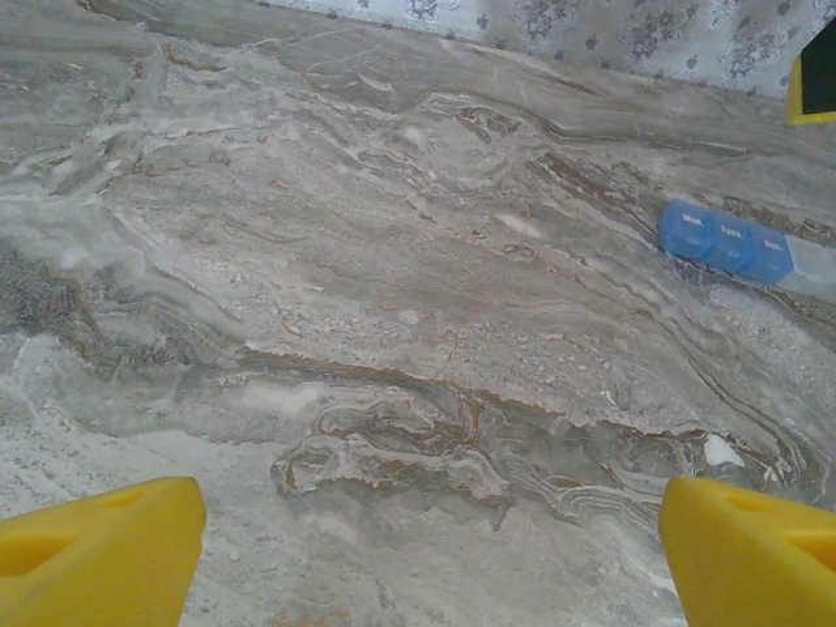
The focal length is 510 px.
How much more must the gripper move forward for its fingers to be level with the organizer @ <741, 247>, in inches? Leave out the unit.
10

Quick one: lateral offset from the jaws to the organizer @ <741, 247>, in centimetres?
right 21

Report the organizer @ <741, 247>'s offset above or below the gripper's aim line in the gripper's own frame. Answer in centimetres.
down 4

